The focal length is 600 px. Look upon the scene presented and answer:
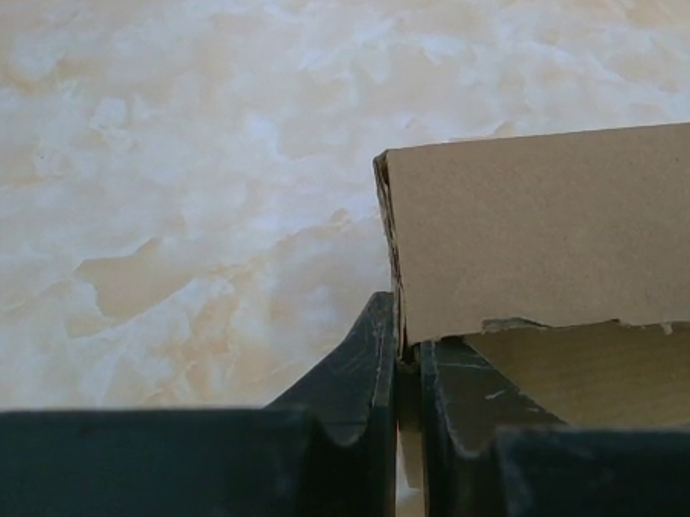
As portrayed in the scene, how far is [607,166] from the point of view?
4.81 inches

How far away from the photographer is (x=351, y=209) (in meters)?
0.233

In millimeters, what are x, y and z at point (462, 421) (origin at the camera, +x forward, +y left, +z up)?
(72, -14, -20)

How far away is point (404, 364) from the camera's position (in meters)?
0.103

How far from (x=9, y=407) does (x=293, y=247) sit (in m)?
0.107

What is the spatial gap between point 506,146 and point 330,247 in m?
0.108

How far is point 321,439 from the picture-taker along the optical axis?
40 mm

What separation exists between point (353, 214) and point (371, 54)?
8.2 cm

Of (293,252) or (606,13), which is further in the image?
(606,13)

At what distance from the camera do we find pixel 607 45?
0.847 ft

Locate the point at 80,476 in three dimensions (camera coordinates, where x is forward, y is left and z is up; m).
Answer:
(0.034, 0.014, -0.012)

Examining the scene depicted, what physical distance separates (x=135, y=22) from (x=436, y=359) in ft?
0.817

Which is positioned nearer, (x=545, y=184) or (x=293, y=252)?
(x=545, y=184)

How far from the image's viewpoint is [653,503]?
0.030 meters

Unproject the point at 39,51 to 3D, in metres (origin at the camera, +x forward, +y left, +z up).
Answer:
(0.278, 0.137, 0.093)

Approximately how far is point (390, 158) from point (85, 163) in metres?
0.166

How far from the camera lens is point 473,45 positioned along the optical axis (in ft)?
0.864

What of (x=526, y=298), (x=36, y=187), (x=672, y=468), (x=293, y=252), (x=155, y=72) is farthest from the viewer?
(x=155, y=72)

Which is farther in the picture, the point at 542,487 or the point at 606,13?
the point at 606,13

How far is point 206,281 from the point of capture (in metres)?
0.225

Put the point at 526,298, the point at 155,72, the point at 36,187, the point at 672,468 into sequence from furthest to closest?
the point at 155,72 > the point at 36,187 > the point at 526,298 > the point at 672,468

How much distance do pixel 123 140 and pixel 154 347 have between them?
9.2 centimetres

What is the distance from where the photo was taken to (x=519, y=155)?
0.127 m
